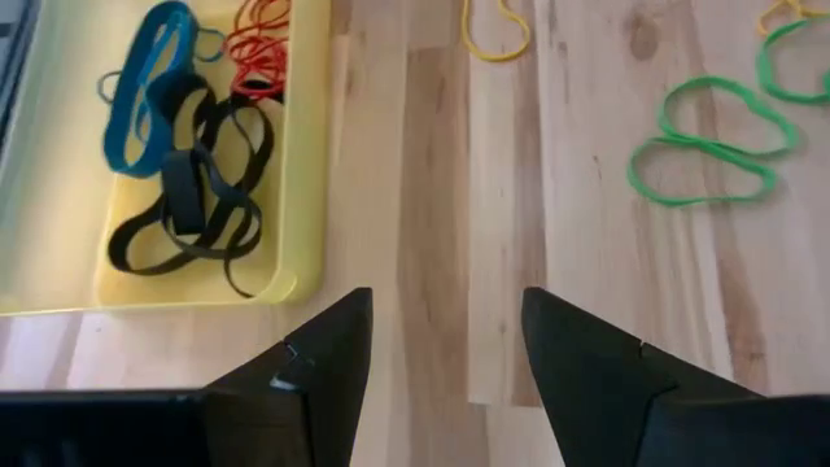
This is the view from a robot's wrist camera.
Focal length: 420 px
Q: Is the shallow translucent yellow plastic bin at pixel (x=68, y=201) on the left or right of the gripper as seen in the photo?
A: Left.
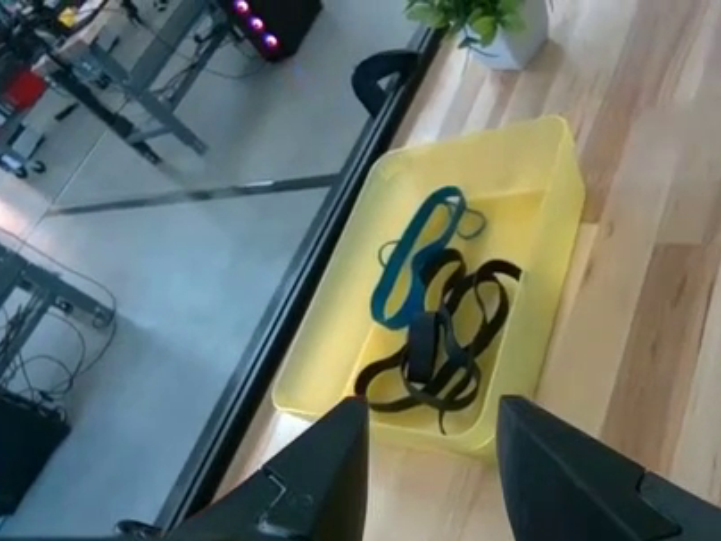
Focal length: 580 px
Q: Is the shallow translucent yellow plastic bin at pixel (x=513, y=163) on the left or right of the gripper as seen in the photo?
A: Right.
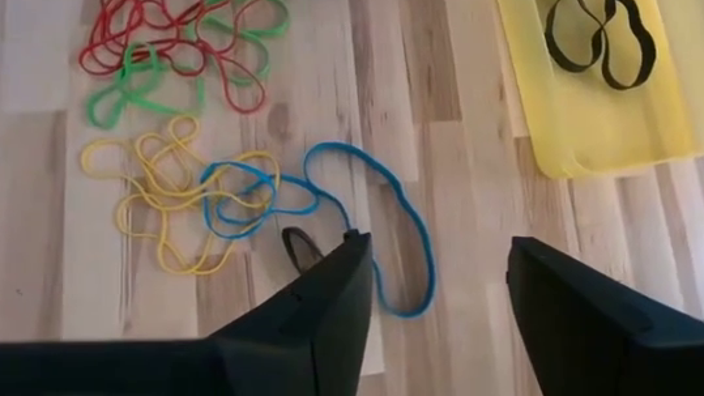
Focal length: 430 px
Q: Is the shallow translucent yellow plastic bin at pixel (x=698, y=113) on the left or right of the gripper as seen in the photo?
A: Right.
